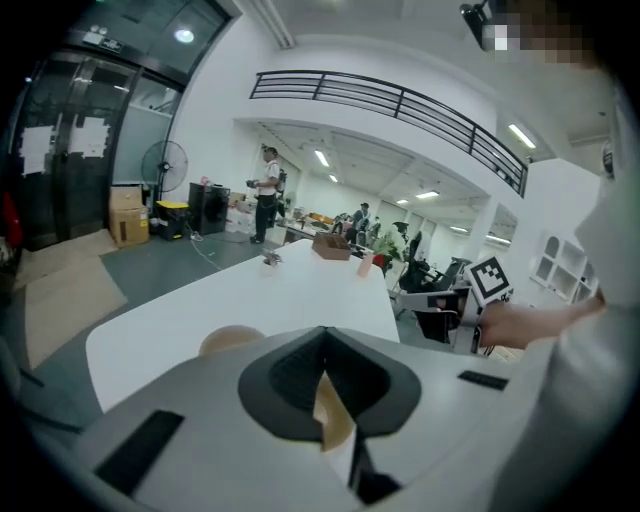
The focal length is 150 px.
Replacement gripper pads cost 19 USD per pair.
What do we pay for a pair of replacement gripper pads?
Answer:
A pair of replacement gripper pads costs 19 USD.
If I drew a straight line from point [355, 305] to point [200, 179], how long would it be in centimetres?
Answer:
Approximately 350 cm.
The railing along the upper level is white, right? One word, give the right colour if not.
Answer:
Black
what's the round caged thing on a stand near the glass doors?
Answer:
A standing fan
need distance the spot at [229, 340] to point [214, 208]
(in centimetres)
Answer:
Approximately 288 cm.
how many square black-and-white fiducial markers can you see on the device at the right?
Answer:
Just one
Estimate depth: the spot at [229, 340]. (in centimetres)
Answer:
Approximately 22 cm.
